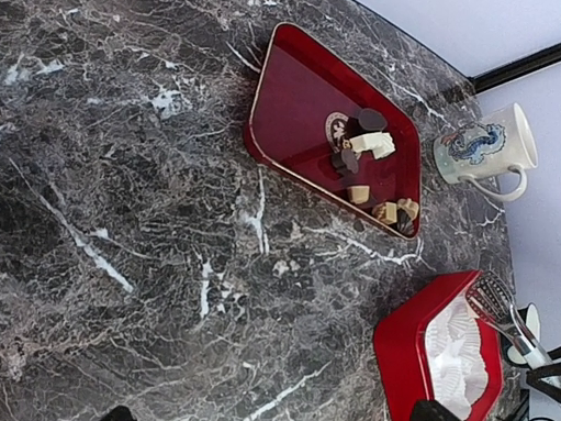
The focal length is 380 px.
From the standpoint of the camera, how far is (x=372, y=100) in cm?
43.4

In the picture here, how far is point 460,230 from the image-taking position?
0.530 metres

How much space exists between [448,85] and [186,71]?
0.544 metres

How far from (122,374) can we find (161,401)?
0.033m

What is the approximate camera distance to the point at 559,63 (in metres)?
0.655

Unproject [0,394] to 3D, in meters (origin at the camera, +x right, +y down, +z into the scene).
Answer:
(-0.161, 0.104, 0.157)

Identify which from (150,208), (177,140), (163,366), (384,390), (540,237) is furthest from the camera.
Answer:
(540,237)

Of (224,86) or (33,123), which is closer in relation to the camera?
(33,123)

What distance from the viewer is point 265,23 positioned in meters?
0.358

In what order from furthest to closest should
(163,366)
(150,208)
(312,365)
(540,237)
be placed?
(540,237), (312,365), (150,208), (163,366)

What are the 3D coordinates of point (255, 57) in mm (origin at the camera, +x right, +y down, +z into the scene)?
(-23, -145, 339)

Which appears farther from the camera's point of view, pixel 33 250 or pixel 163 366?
pixel 163 366

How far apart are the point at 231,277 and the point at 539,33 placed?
78.5 centimetres

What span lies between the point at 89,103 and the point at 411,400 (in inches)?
14.99

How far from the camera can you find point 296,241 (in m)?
0.320

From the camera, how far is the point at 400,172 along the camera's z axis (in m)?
0.445

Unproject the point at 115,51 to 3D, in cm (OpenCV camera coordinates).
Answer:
(-12.4, -12.2, 25.1)

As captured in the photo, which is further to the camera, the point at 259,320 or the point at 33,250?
the point at 259,320

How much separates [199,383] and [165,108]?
0.201 metres

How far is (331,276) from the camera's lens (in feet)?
1.104

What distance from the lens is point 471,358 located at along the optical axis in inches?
17.10

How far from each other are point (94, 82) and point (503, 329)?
0.464 metres

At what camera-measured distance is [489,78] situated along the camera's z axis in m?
0.765
